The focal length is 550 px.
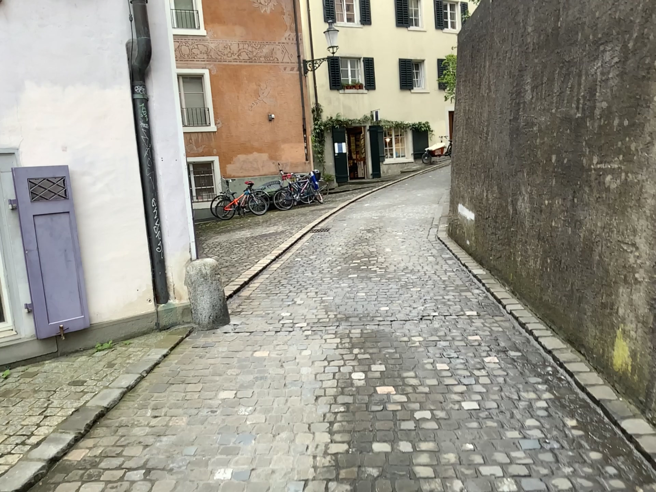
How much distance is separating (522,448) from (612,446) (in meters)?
0.41

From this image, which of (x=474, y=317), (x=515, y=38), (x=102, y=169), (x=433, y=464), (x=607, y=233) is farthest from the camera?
(x=515, y=38)

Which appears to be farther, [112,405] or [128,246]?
[128,246]

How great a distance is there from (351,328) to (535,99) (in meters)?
2.30

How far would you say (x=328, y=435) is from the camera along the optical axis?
8.96ft

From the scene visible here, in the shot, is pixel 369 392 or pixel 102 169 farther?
pixel 102 169

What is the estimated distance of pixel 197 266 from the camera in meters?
4.38

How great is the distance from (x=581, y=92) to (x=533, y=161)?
0.90 metres

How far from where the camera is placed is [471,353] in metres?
3.63

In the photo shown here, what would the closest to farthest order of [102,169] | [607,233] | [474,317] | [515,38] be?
[607,233]
[102,169]
[474,317]
[515,38]

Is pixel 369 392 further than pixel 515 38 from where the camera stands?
No

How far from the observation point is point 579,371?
3.19 m

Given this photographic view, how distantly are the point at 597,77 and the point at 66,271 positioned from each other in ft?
12.0

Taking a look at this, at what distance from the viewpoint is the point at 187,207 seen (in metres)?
4.44

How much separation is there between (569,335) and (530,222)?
1.09 metres

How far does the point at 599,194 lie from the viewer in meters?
3.18

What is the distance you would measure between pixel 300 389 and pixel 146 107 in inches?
97.6

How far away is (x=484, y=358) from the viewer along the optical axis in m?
3.53

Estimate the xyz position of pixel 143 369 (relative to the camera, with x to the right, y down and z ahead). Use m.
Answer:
(-1.17, 0.80, 3.56)

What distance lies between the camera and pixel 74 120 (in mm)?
3844

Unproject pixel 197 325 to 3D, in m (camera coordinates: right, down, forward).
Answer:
(-0.99, 0.63, 4.33)

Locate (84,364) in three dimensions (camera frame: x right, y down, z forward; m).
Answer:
(-1.60, 0.79, 3.66)

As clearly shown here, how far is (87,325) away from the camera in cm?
393
